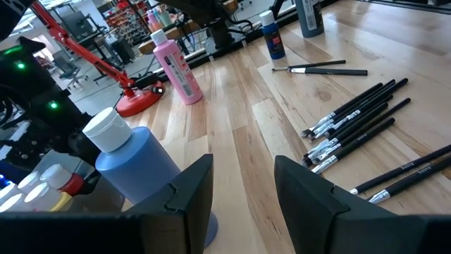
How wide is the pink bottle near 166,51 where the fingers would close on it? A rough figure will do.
5 cm

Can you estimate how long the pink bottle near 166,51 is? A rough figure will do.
16 cm

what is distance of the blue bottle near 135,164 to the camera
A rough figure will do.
17 cm

